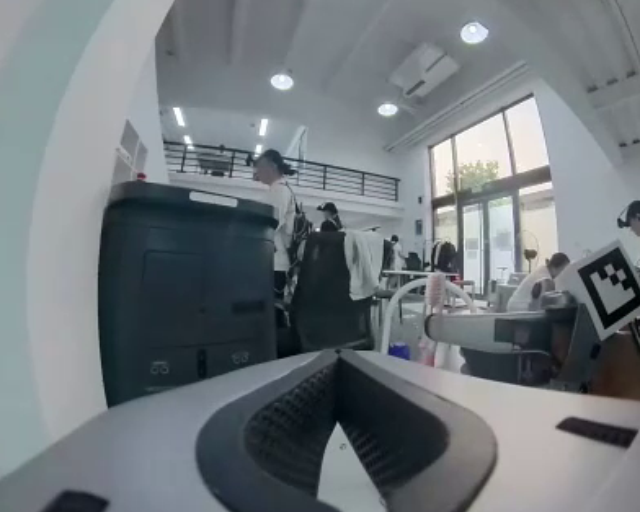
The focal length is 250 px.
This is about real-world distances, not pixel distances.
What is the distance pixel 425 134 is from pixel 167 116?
6912 millimetres

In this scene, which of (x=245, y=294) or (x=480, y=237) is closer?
(x=245, y=294)

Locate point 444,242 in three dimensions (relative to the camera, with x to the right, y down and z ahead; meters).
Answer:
(3.005, -0.291, 5.509)

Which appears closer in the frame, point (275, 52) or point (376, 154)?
point (275, 52)

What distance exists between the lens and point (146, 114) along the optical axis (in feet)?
6.830

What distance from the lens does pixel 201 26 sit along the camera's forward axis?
3611 mm

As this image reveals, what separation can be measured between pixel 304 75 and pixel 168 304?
626.6cm

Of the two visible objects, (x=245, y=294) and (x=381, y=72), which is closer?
(x=245, y=294)

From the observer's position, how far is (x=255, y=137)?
6.217 m

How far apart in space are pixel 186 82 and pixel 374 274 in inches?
264.90

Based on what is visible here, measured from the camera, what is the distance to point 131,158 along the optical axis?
68.90 inches

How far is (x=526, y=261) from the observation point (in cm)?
392.2

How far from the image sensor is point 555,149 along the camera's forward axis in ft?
9.934

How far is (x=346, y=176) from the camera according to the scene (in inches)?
251.83

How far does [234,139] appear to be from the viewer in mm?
6156

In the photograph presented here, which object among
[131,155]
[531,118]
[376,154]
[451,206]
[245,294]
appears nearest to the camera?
[245,294]

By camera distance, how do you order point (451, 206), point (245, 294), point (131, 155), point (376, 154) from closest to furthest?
point (245, 294) → point (131, 155) → point (451, 206) → point (376, 154)

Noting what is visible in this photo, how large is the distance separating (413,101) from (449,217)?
3179 millimetres

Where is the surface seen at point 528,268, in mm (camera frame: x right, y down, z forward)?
(4000, 337, 3887)

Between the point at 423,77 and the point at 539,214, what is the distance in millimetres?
3806

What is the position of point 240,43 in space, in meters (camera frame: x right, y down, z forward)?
(-1.819, -4.607, 4.122)

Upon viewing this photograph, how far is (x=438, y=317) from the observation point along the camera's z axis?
205 mm

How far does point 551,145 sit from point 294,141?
6097mm
